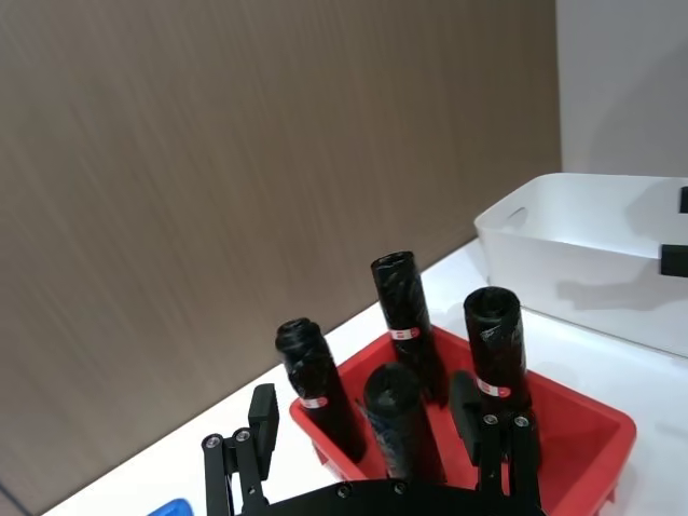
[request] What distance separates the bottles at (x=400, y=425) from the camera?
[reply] Roughly 27.0 cm.
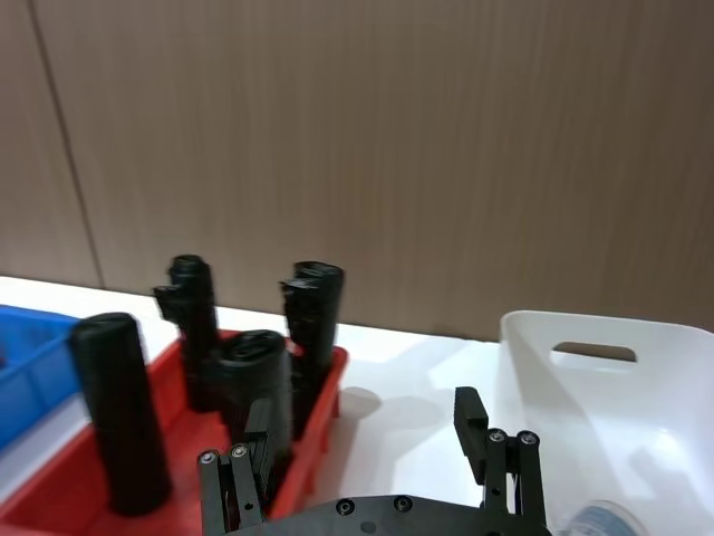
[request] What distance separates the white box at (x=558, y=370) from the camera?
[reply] Roughly 43.2 cm.
